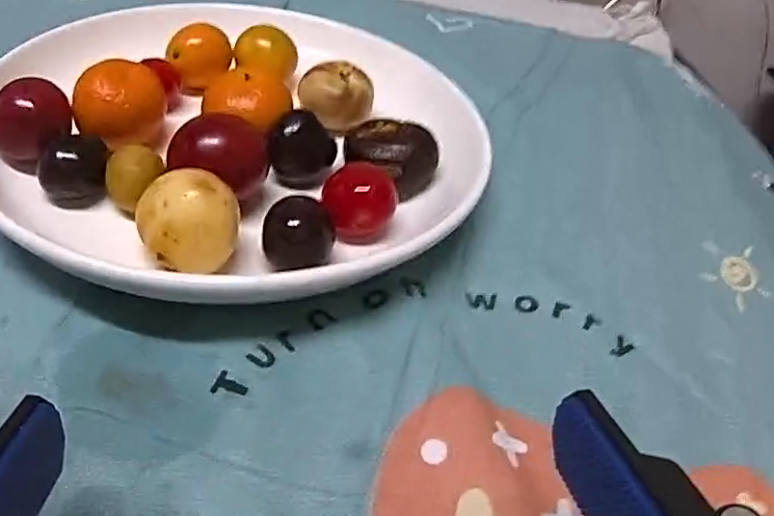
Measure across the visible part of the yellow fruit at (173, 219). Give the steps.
Real size ≈ 3.7 cm
Endpoints: (134, 216), (239, 225)
Size in the image = sqrt((239 - 134)^2 + (225 - 216)^2) = 105 px
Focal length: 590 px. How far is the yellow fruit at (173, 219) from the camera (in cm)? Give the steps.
Depth = focal length * real size / size in the image = 590 * 3.7 / 105 = 20.8 cm
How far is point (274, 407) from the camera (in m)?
0.18
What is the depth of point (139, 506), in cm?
15.0
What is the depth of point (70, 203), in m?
0.24
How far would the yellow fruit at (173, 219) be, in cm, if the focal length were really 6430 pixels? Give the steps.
Depth = focal length * real size / size in the image = 6430 * 3.7 / 105 = 226.6 cm
